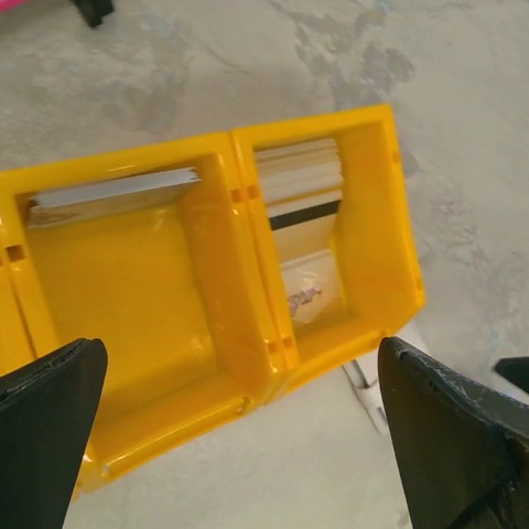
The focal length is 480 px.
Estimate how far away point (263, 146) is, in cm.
26.7
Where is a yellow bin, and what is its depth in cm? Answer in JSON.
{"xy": [138, 276], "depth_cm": 30.8}
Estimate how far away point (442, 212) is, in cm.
44.9
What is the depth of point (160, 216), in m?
0.31
